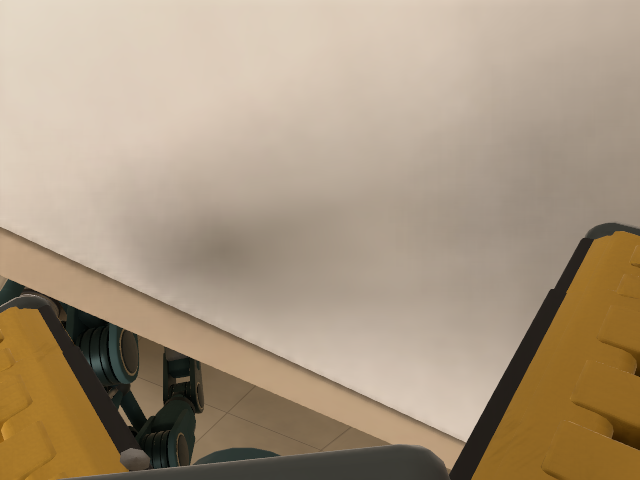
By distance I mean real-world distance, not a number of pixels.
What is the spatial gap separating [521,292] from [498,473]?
100 mm

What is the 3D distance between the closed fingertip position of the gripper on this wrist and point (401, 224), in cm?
3.8

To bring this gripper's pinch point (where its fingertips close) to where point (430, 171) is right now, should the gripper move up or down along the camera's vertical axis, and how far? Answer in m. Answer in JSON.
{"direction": "up", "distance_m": 0.033}

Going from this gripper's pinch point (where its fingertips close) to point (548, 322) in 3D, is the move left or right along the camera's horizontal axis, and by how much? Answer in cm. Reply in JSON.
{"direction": "right", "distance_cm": 4.1}

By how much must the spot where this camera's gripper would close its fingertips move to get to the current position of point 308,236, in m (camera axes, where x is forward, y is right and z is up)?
(0.024, -0.002, 0.017)

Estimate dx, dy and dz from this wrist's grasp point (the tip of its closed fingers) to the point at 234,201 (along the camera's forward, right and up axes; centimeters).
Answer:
(1.6, -2.1, 2.6)

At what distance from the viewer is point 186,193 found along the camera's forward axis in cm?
14.4

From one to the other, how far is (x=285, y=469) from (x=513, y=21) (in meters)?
0.111

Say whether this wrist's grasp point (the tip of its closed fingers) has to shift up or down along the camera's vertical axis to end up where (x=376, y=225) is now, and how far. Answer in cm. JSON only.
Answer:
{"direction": "up", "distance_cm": 2.0}

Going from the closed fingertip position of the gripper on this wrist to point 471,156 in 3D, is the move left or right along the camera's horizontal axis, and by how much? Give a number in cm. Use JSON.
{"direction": "right", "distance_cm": 3.8}

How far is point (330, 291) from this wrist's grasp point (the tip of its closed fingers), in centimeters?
3.7

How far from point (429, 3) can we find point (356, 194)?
0.160 feet

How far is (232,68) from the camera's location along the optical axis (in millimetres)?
124

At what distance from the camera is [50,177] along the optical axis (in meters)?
0.140

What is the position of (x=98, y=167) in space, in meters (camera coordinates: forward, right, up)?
(0.138, -0.054, 0.018)

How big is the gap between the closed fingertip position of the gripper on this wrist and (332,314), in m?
0.043

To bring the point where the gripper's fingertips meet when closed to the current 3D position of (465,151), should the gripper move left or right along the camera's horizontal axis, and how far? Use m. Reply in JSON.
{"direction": "right", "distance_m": 0.037}

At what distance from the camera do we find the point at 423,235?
154mm

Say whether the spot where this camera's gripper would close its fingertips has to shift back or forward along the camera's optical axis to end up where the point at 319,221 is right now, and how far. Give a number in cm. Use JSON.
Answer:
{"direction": "forward", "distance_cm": 2.1}

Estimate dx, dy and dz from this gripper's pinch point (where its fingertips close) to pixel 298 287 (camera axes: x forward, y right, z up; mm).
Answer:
(35, -5, 2)
